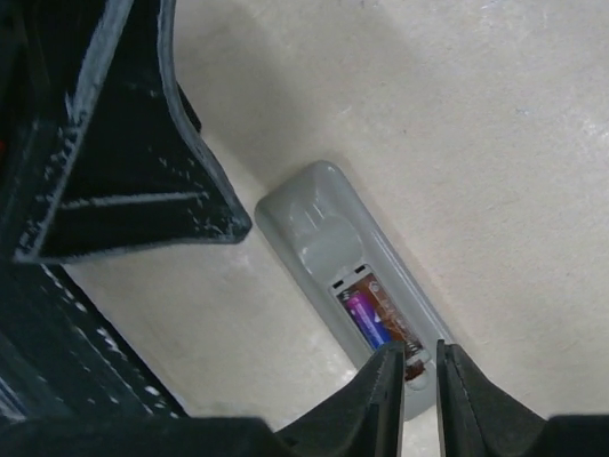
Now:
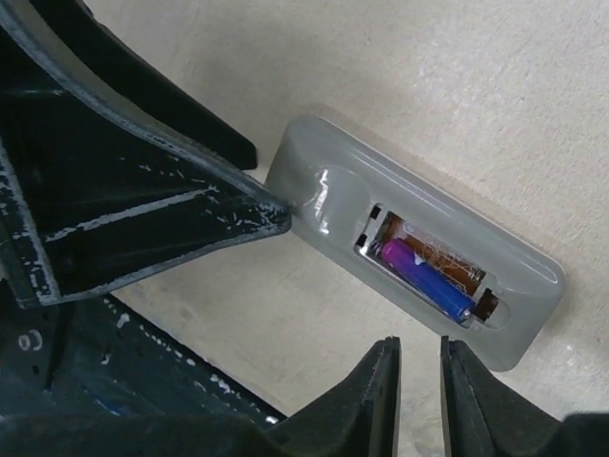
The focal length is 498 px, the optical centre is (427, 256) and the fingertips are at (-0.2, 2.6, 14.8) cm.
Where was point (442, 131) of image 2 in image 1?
[427, 227]
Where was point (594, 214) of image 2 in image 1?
[504, 333]
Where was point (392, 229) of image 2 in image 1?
[363, 284]
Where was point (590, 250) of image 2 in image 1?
[489, 356]
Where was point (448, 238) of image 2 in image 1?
[404, 307]
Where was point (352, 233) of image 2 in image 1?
[333, 275]
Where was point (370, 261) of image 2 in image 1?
[337, 301]
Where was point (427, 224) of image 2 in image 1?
[392, 290]
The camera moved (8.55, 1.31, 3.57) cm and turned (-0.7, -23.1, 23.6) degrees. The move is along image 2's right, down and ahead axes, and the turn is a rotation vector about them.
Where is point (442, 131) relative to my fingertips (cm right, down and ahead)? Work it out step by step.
In image 1: (427, 227)
Lens distortion: small
Without the rotation = (427, 227) rotated by (0.7, 23.1, -23.6) degrees = (619, 178)
Shift in x = 619 - 442 = 177 px
Pixels from centre = 619 - 427 = 192 px
Depth = (focal length · move right - pixels from centre · move ahead) / shift = (498 · 8.55 - 192 · 3.57) / 177 = (4257.9 - 685.44) / 177 = 3572.46 / 177 = 20.2 cm
Right of the camera = (x - centre x) · depth / focal length = (442 - 427) · 20.2 / 498 = 0.6 cm
Down from the camera = (y - centre y) · depth / focal length = (131 - 256) · 20.2 / 498 = -5.1 cm
Offset = (right, down, depth) - fingertips = (0.6, -5.1, 20.2) - (-0.2, 2.6, 14.8) = (0.8, -7.7, 5.4) cm
Between the fingers? no
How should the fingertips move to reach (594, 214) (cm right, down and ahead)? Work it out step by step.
In image 1: (504, 333)
Lens distortion: small
Without the rotation = (504, 333) rotated by (0.7, 23.1, -23.6) degrees = (760, 250)
Shift in x = 760 - 594 = 166 px
Pixels from centre = 760 - 427 = 333 px
Depth = (focal length · move right - pixels from centre · move ahead) / shift = (498 · 8.55 - 333 · 3.57) / 166 = (4257.9 - 1188.81) / 166 = 3069.09 / 166 = 18.5 cm
Right of the camera = (x - centre x) · depth / focal length = (594 - 427) · 18.5 / 498 = 6.2 cm
Down from the camera = (y - centre y) · depth / focal length = (214 - 256) · 18.5 / 498 = -1.6 cm
Offset = (right, down, depth) - fingertips = (6.2, -1.6, 18.5) - (-0.2, 2.6, 14.8) = (6.4, -4.2, 3.7) cm
Between the fingers? no
